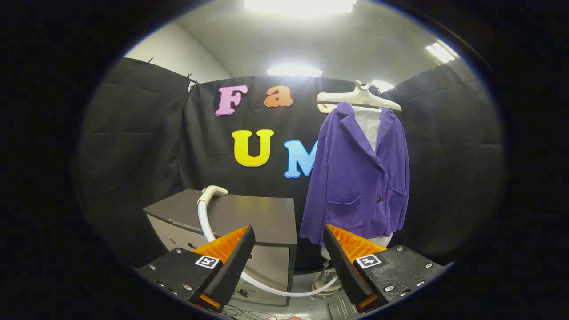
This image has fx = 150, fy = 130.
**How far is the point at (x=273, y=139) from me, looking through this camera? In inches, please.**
41.9 in

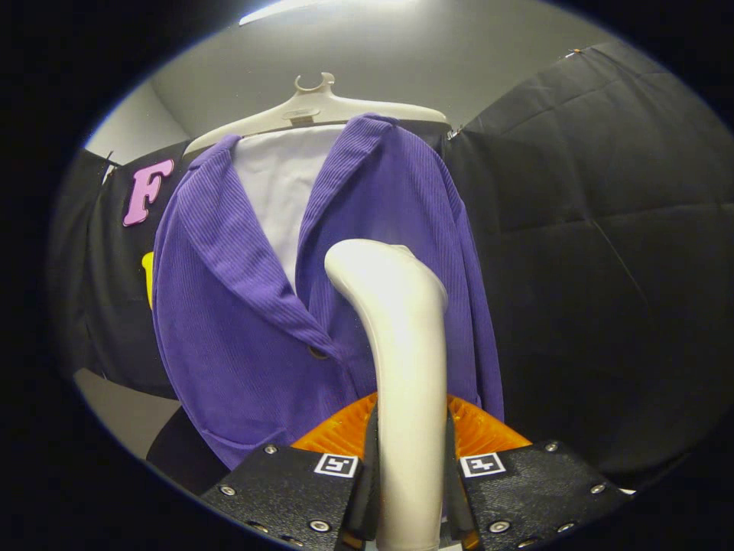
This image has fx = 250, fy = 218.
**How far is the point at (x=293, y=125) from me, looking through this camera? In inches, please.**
10.0 in

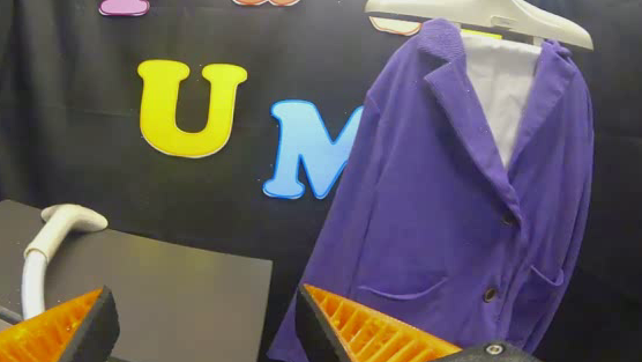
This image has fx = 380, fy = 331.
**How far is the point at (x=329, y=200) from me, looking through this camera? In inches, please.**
42.0 in

